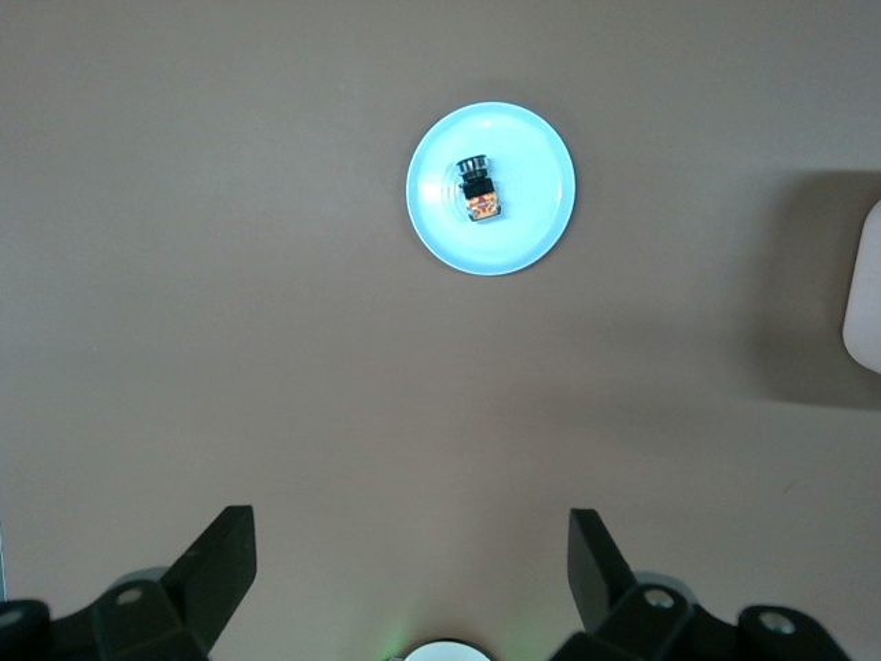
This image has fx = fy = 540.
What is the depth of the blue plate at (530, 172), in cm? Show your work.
Actual span ≈ 18.6 cm
Edge pixels: (490, 102), (490, 274)
Span in the image = 274 - 102 = 172 px
Depth = focal length · actual span / span in the image = 540 · 18.6 / 172 = 58.4 cm
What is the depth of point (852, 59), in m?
0.543
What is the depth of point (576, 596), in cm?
14.0
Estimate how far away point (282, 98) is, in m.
0.611
